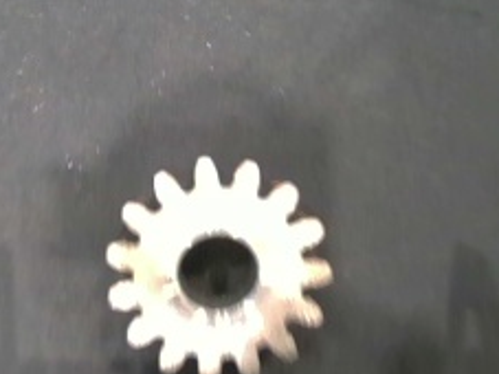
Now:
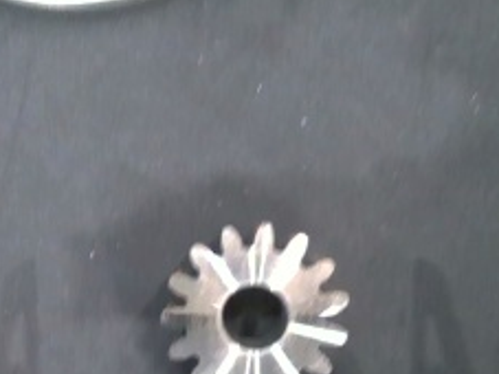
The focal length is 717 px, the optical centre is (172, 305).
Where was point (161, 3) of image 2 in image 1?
out of view
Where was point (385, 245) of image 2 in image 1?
out of view
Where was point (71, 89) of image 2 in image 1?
out of view
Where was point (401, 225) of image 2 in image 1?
out of view
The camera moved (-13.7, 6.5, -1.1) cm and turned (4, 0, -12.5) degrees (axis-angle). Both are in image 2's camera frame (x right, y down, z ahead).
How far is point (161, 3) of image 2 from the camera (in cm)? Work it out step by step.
Match in image 1: out of view, so can't triangulate
Depth ≈ 17.9 cm
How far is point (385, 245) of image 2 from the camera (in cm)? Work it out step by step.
Match in image 1: out of view, so can't triangulate
Depth ≈ 18.1 cm
